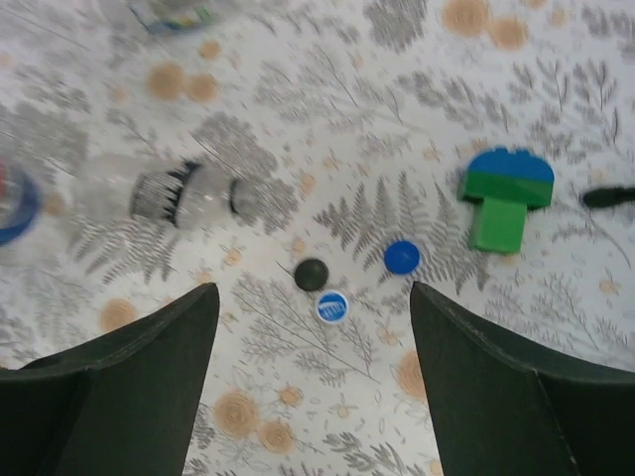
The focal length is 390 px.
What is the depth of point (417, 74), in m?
0.344
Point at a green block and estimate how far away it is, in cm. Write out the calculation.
Location: (499, 218)
Edge pixels: (493, 251), (502, 200)
Size in the image = √((502 − 493)² + (251 − 200)²) = 52 px
Actual size ≈ 4.0 cm
Distance from the camera = focal length × actual size / size in the image = 390 × 4.0 / 52 = 30.0 cm
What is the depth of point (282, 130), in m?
0.361
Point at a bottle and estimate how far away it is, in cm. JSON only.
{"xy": [189, 195], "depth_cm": 31.3}
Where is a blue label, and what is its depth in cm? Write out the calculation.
Location: (331, 306)
Edge pixels: (317, 307), (347, 307)
Size in the image = 347 − 317 = 30 px
Actual size ≈ 2.6 cm
Distance from the camera = focal length × actual size / size in the image = 390 × 2.6 / 30 = 33.8 cm
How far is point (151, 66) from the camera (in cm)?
38.6
